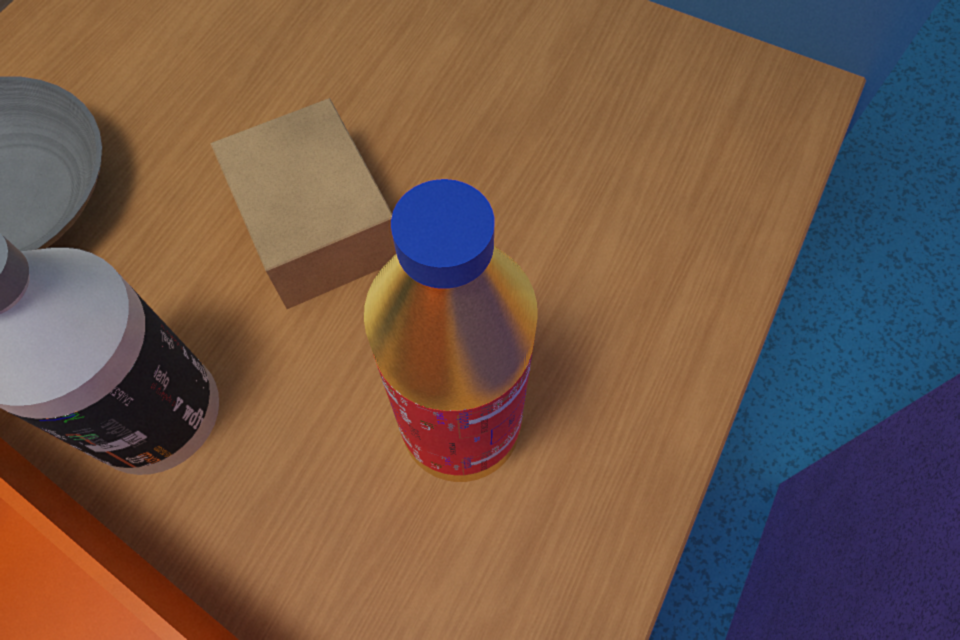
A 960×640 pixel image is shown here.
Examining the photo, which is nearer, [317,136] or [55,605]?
[55,605]

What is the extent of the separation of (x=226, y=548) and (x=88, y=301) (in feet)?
0.484

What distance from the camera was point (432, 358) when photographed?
0.245m

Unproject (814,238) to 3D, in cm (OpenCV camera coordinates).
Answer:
(61.7, -15.0, 136.9)

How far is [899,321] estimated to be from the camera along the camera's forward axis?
4.257ft

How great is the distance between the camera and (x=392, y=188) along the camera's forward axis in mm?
455

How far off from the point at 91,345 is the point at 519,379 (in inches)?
6.42

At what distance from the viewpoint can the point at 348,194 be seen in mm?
398

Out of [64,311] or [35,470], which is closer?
[64,311]

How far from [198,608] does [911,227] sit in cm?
142.4

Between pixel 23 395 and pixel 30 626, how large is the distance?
14.1 centimetres

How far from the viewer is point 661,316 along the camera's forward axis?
41.8cm

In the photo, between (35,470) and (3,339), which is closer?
(3,339)

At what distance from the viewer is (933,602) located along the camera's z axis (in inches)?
23.31

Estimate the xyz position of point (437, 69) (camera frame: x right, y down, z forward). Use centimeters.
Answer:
(-2.8, -16.7, 49.5)

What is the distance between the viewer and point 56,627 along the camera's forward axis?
34.8cm

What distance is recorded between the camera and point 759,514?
1159 millimetres

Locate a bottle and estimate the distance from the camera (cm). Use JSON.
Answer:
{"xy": [452, 332], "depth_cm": 23.8}
